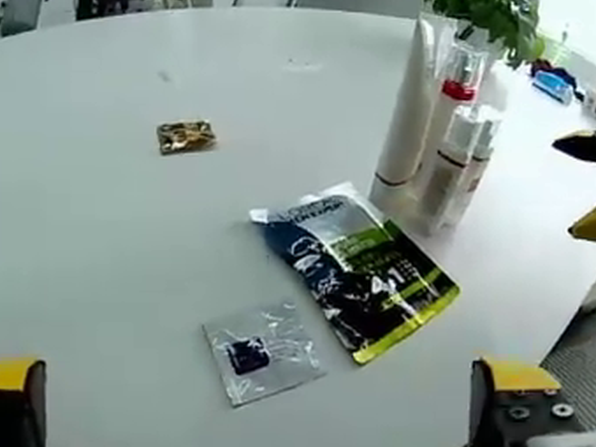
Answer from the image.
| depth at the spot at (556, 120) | 75.9 cm |
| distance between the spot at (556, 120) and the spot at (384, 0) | 243.3 cm |
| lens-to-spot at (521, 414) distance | 7.4 cm |
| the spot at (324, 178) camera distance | 38.5 cm |
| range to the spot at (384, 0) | 262.0 cm |
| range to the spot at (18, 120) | 38.5 cm |
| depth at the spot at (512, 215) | 39.6 cm |
